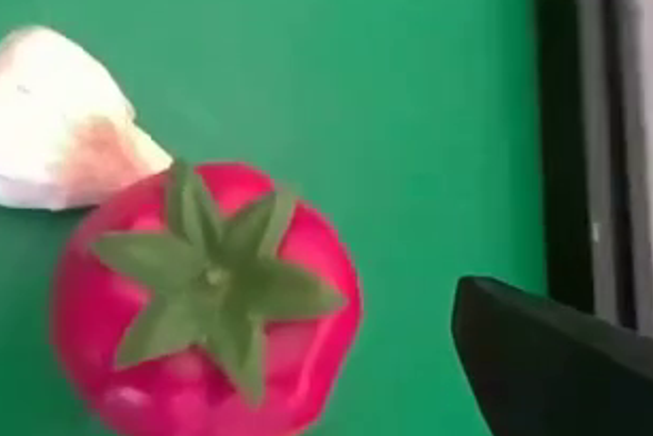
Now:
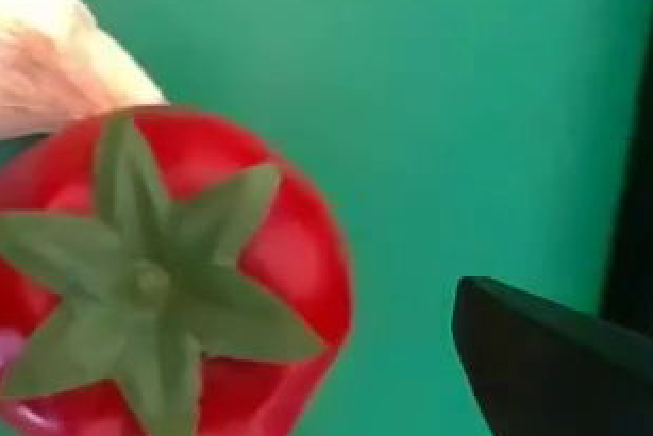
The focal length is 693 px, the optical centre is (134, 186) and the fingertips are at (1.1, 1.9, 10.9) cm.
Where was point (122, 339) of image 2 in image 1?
[198, 320]
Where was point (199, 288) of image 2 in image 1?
[250, 277]
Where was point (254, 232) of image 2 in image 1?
[284, 233]
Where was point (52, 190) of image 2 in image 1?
[133, 220]
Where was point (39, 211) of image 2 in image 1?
[128, 233]
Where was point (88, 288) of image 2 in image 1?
[173, 283]
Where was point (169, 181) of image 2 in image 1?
[219, 205]
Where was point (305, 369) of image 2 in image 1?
[335, 322]
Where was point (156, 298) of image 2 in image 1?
[220, 288]
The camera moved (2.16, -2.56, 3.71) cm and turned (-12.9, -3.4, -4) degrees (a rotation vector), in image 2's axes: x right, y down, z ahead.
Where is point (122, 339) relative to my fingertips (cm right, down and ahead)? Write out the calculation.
In image 1: (198, 320)
Lens distortion: small
Corrected for the turn = (198, 320) rotated by (12.9, 3.4, 4) degrees = (234, 168)
Shift in y = 168 - 339 = -171 px
Pixels from centre = 168 - 186 = -18 px
Depth = (focal length * move down - pixels from centre * move ahead) / shift = (693 * (-2.56) - (-18) * 3.71) / (-171) = (-1774.08 - (-66.78)) / (-171) = -1707.3 / (-171) = 10.0 cm
Right of the camera = (x - centre x) * depth / focal length = (122 - 134) * 10.0 / 693 = -0.2 cm
Down from the camera = (y - centre y) * depth / focal length = (339 - 186) * 10.0 / 693 = 2.2 cm
From the fingertips = (right, down, depth) - fingertips = (-0.2, 2.2, 10.0) - (1.1, 1.9, 10.9) = (-1.3, 0.3, -0.9) cm
Between the fingers? yes
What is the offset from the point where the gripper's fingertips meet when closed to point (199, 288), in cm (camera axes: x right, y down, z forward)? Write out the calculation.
In image 1: (250, 277)
Lens distortion: small
Corrected for the turn = (250, 277) rotated by (12.9, 3.4, 4) degrees = (291, 130)
Shift in y = 130 - 288 = -158 px
Pixels from centre = 130 - 186 = -56 px
Depth = (focal length * move down - pixels from centre * move ahead) / shift = (693 * (-2.56) - (-56) * 3.71) / (-158) = (-1774.08 - (-207.76)) / (-158) = -1566.32 / (-158) = 9.9 cm
Right of the camera = (x - centre x) * depth / focal length = (199 - 134) * 9.9 / 693 = 0.9 cm
Down from the camera = (y - centre y) * depth / focal length = (288 - 186) * 9.9 / 693 = 1.5 cm
From the fingertips = (right, down, depth) - fingertips = (0.9, 1.5, 9.9) - (1.1, 1.9, 10.9) = (-0.2, -0.4, -1.0) cm
Between the fingers? yes
